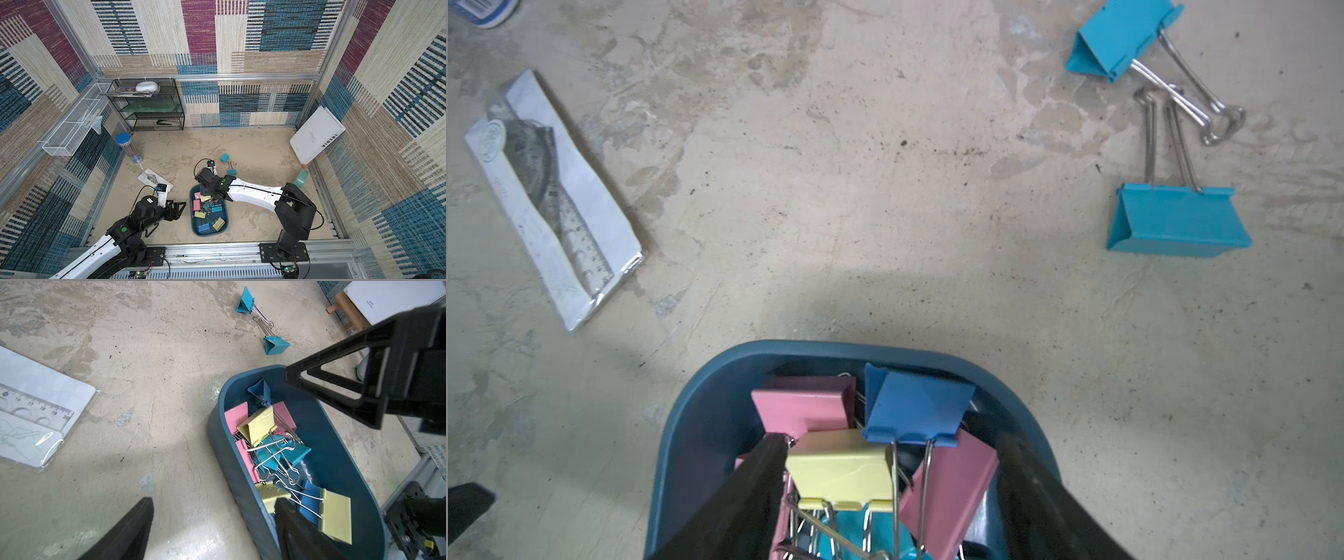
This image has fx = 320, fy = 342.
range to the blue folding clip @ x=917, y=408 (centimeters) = 14.9
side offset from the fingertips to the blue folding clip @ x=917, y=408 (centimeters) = right 1.2
